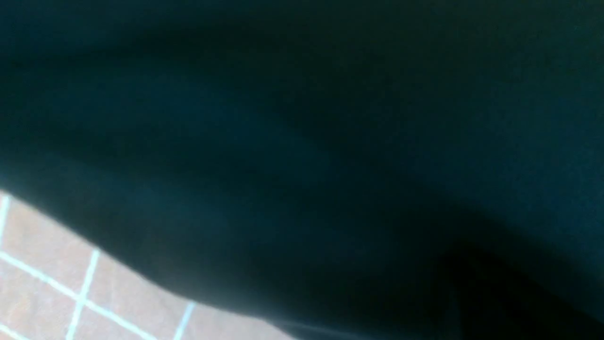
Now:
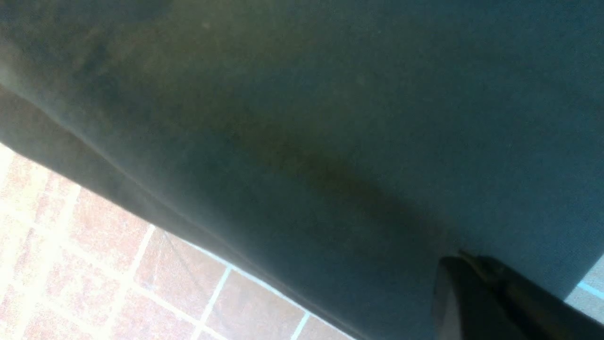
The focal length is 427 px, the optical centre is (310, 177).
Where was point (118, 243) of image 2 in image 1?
[64, 254]
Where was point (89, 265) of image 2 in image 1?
[35, 280]
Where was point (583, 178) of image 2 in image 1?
out of view
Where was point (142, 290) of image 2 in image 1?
[99, 309]
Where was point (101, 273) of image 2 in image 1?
[50, 289]
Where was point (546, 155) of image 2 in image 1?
out of view
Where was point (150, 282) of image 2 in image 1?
[107, 300]
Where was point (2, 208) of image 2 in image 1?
out of view
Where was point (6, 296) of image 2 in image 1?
out of view
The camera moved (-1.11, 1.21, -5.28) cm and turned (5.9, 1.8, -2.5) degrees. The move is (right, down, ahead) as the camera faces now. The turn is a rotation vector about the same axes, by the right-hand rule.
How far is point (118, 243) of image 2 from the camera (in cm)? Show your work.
Match in image 1: (64, 254)
Lens distortion: small
Without the rotation = (64, 254) rotated by (-5.9, -1.8, 2.5) degrees = (35, 291)
Parallax in x = 35 − 118 = -83 px
Pixels from centre = 35 − 310 = -275 px
Depth = (focal length × move right − pixels from centre × move ahead) ÷ parallax = (427 × (-1.11) − (-275) × (-5.28)) ÷ (-83) = (-473.97 − 1452) ÷ (-83) = -1925.97 ÷ (-83) = 23.2 cm
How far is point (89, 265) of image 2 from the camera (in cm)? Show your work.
Match in image 1: (35, 280)
Lens distortion: small
Without the rotation = (35, 280) rotated by (-5.9, -1.8, 2.5) degrees = (1, 317)
Parallax in x = 1 − 89 = -88 px
Pixels from centre = 1 − 310 = -309 px
Depth = (focal length × move right − pixels from centre × move ahead) ÷ parallax = (427 × (-1.11) − (-309) × (-5.28)) ÷ (-88) = (-473.97 − 1631.52) ÷ (-88) = -2105.49 ÷ (-88) = 23.9 cm
